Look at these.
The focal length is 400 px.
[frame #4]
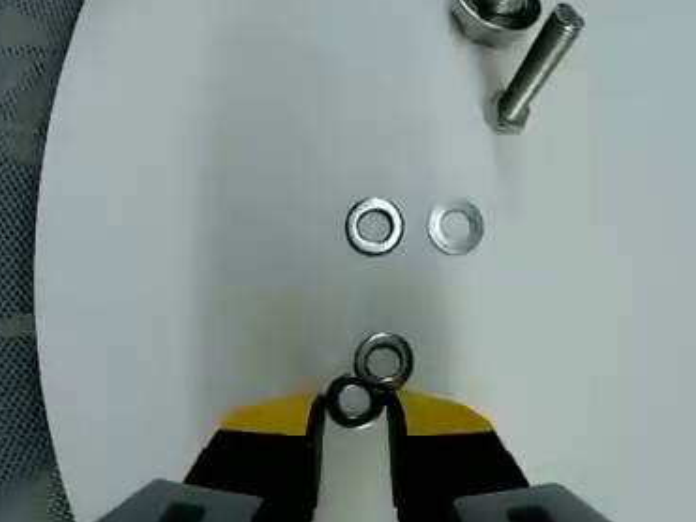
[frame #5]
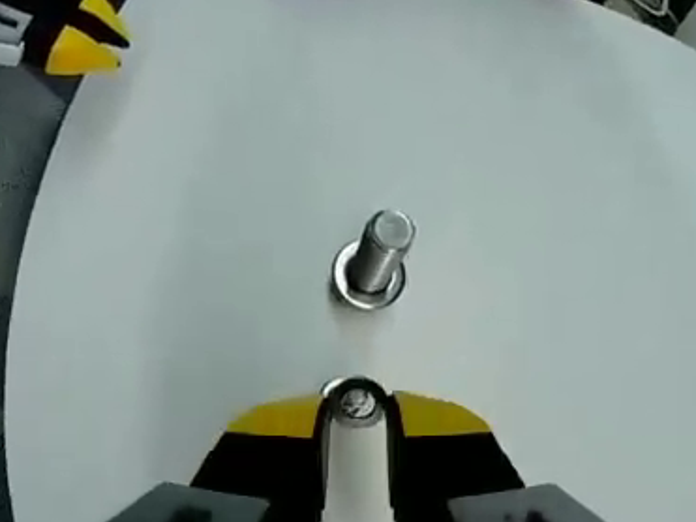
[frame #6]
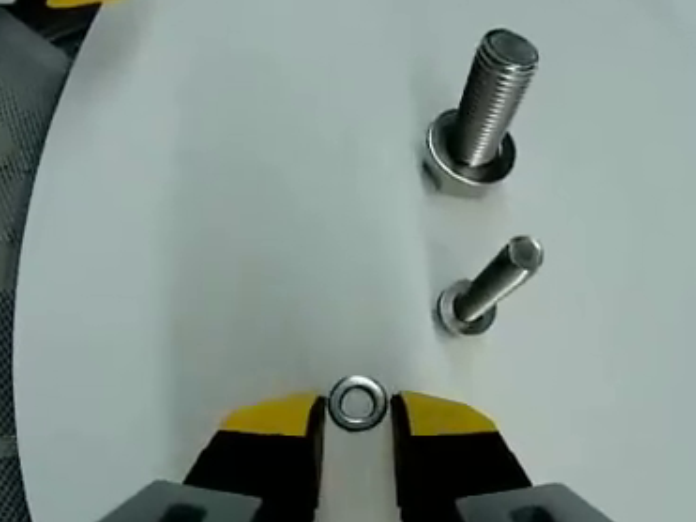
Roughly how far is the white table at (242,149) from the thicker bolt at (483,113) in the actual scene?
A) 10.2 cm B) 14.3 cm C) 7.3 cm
A)
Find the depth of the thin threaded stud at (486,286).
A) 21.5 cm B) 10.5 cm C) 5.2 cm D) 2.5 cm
B)
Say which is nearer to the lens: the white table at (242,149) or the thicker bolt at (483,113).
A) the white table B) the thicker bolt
B)
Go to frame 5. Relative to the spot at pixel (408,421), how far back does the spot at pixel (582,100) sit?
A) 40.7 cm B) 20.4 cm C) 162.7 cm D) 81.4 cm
B)
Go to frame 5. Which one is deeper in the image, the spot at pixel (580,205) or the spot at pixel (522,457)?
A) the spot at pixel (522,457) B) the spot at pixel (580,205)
B)
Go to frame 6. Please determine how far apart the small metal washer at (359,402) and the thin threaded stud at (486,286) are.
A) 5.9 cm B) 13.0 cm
A)
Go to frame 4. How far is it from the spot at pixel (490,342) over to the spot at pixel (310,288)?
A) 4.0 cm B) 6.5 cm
B)
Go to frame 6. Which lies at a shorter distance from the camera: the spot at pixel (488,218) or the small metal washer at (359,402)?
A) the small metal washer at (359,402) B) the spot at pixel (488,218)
A)
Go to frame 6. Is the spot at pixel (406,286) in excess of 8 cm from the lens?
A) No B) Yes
B)
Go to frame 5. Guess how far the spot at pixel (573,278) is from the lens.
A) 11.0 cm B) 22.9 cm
B)
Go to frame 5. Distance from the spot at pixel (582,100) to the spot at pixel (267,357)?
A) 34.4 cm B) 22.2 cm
A)
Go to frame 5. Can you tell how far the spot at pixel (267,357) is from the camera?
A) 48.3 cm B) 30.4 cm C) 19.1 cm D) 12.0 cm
C)
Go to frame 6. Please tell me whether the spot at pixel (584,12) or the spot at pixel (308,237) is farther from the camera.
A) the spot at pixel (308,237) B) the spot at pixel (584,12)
B)
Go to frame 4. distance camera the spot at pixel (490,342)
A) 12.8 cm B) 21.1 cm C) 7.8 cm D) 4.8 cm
A)
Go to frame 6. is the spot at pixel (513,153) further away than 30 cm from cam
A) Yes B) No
B)
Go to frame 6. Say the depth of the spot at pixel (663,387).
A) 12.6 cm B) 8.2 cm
A)
